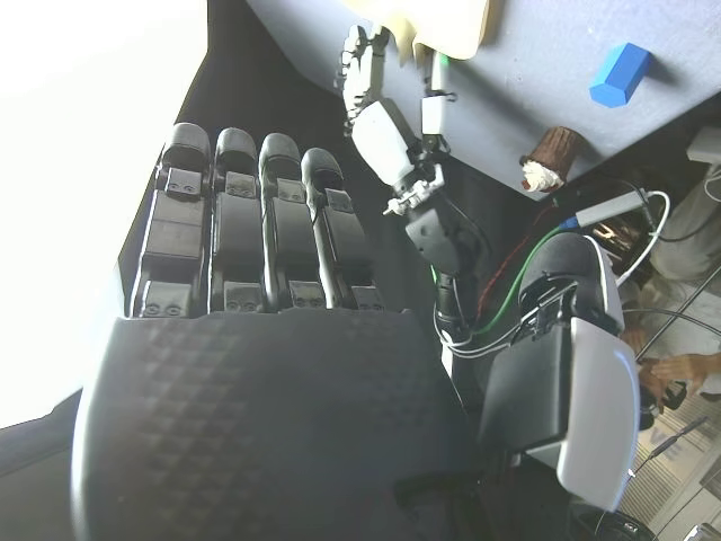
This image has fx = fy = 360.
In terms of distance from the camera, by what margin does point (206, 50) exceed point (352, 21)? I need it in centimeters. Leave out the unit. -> 13.0
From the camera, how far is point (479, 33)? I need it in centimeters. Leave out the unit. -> 32.5
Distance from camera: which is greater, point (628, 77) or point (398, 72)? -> point (398, 72)
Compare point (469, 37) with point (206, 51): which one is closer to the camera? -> point (469, 37)
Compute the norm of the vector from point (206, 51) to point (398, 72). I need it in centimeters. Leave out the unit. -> 34.0
